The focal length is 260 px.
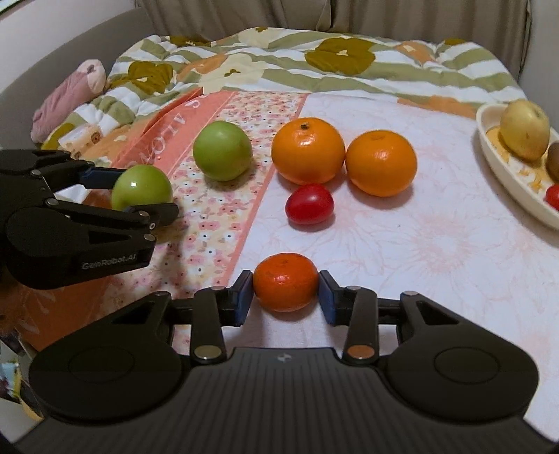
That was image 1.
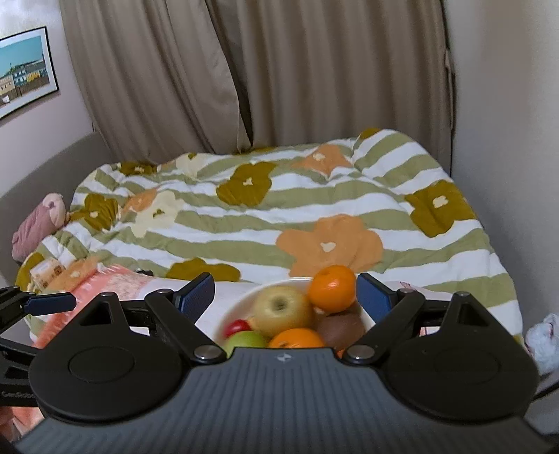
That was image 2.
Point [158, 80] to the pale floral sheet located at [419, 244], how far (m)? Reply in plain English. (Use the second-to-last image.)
distance from point [158, 80] to the pale floral sheet located at [419, 244] is roughly 1.079 m
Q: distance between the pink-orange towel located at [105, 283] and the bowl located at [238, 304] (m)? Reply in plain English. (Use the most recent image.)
Going straight from the pink-orange towel located at [105, 283] to the bowl located at [238, 304] covers 0.340 m.
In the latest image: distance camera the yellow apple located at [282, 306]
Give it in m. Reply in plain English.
The yellow apple located at [282, 306] has a depth from the camera of 0.279 m.
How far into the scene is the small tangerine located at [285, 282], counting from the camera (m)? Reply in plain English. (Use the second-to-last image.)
Relative to the camera, the small tangerine located at [285, 282] sits at a depth of 0.130 m.
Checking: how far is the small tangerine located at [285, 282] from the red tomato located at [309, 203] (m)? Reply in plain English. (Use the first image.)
The 3D distance between the small tangerine located at [285, 282] and the red tomato located at [309, 203] comes to 0.074 m.
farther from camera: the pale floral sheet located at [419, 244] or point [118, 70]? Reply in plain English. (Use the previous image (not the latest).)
Seen from the camera, of the pale floral sheet located at [419, 244] and point [118, 70] the further one is point [118, 70].
